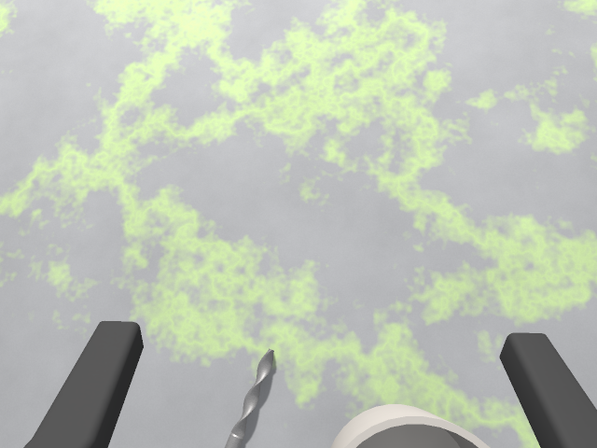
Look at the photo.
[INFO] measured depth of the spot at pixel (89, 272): 310 mm.
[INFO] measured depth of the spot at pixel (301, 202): 312 mm.
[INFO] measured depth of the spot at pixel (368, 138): 321 mm.
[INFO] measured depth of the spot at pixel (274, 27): 353 mm.
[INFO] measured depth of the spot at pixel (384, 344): 282 mm.
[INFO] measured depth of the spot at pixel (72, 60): 360 mm.
